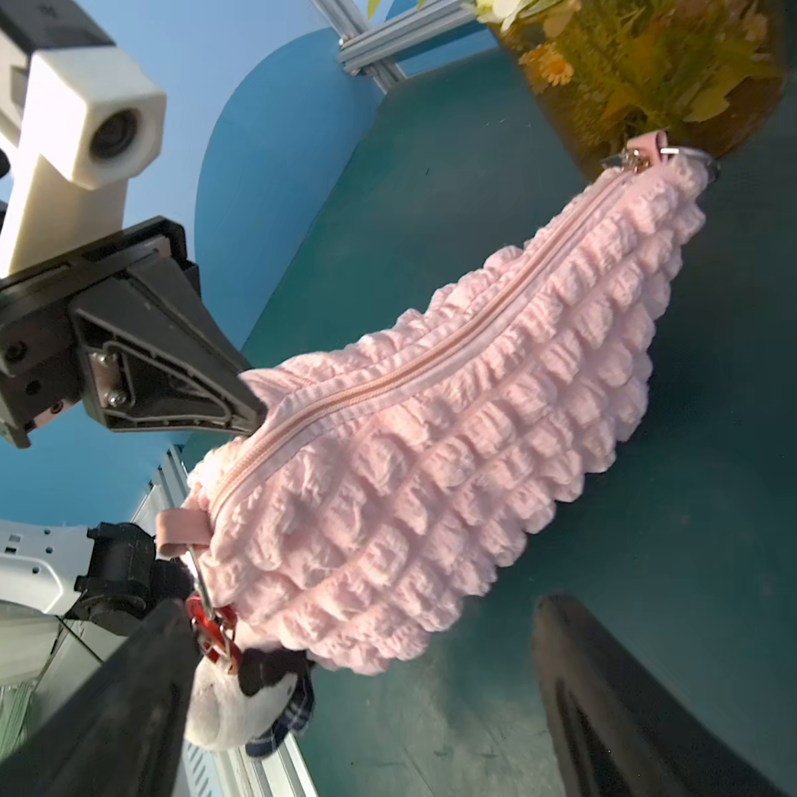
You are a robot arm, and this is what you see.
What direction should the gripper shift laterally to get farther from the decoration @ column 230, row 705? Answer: right
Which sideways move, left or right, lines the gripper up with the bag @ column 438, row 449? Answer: right
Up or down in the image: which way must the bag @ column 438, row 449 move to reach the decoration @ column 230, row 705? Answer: down
